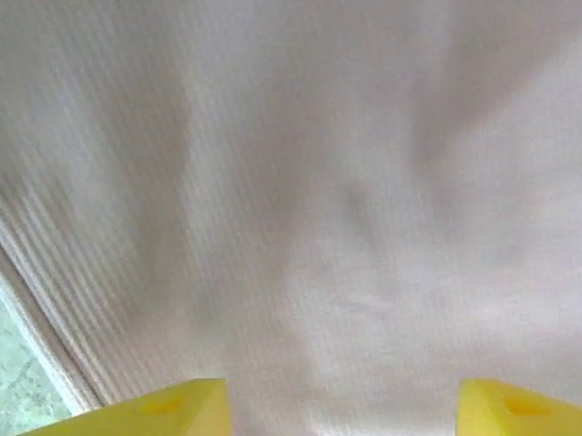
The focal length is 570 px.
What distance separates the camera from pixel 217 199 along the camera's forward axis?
0.105 meters

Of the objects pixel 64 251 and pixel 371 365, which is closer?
pixel 64 251

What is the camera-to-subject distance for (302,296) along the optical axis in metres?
0.116

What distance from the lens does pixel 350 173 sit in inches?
4.15

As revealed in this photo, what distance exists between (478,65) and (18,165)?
0.082 metres

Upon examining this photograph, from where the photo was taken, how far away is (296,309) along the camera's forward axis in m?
0.117

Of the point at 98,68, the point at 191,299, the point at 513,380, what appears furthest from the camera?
the point at 513,380

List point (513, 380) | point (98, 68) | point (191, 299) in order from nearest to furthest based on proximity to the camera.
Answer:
point (98, 68) < point (191, 299) < point (513, 380)

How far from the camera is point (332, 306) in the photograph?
11.8cm

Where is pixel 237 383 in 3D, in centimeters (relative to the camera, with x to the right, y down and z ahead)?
(-1.1, 3.5, 12.4)

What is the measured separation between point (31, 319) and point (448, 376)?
89 millimetres

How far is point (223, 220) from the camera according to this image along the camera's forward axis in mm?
107

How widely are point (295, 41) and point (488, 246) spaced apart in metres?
0.058

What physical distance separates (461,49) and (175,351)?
0.265ft

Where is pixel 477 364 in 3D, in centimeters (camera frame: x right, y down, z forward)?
(4.3, 3.4, 13.0)

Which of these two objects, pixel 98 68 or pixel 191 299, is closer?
pixel 98 68

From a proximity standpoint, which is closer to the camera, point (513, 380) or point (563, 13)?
point (563, 13)

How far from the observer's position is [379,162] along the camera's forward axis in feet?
0.345

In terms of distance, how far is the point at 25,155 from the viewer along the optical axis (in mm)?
97

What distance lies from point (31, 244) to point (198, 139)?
0.036 meters

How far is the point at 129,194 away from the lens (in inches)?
4.04

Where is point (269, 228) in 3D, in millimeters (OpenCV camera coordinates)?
(-4, 2, 109)
